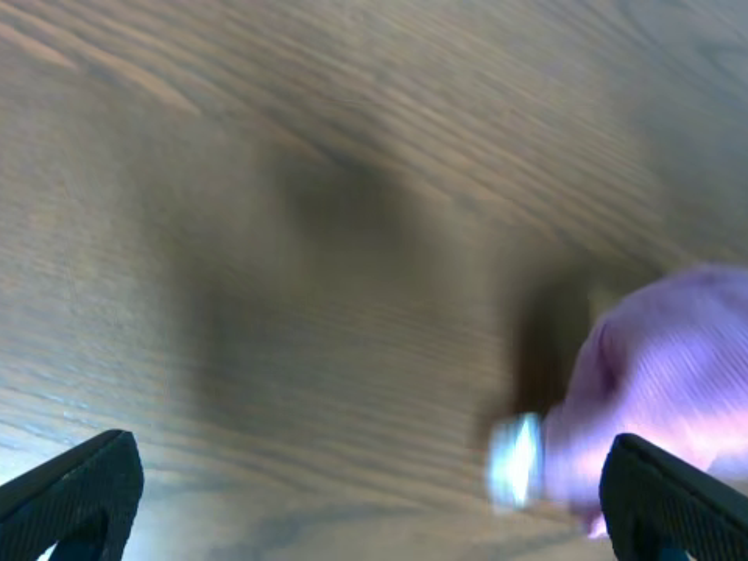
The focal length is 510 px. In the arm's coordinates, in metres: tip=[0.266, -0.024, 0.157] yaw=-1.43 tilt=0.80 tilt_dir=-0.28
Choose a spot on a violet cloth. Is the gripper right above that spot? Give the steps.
Violet cloth: pixel (717, 368)
Going straight down, the gripper lands at: (230, 429)
Gap right in the image ≈ 0.183 m
Gap up in the image ≈ 0.029 m
Image right, in the arm's axes = (cos(yaw), sin(yaw)) = (cos(-1.43), sin(-1.43)) = (0.140, -0.990)
Image up, in the arm's axes = (-sin(yaw), cos(yaw)) = (0.990, 0.140)
Move = gap right × image right + gap up × image up = 0.183 × (0.140, -0.990) + 0.029 × (0.990, 0.140) = (0.054, -0.177) m
Target = tip + move = (0.266, -0.024) + (0.054, -0.177) = (0.320, -0.201) m
Length of the move = √(0.054² + (-0.177)²) = 0.185 m
Lined up (within 0.02 m)? 0.185 ≥ 0.02, so no
